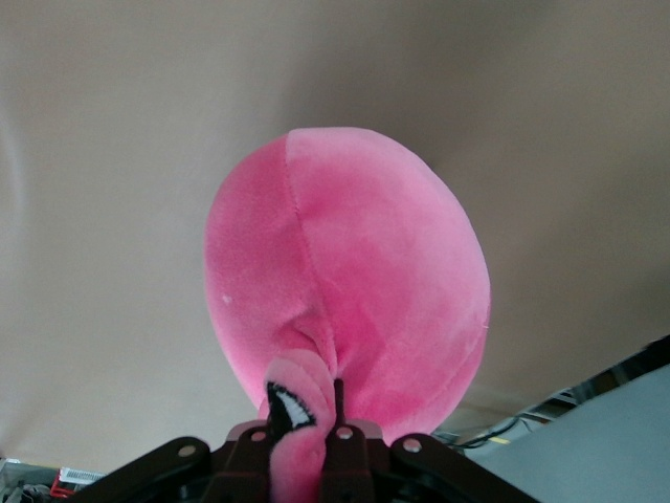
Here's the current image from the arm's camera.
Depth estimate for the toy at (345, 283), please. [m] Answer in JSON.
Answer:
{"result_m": 0.175}
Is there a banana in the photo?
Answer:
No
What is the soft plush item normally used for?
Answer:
Playing with or cuddling
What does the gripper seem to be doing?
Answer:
Holding or grasping a pink plush toy
